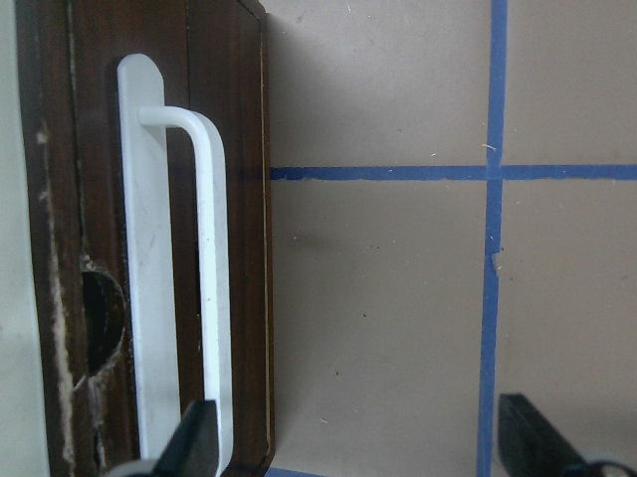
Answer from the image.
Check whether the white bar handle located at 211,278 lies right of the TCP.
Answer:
No.
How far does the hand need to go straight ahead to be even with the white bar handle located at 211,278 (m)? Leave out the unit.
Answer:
0.030
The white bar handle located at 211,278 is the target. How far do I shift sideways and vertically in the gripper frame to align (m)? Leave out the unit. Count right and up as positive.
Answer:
[-0.056, 0.040]
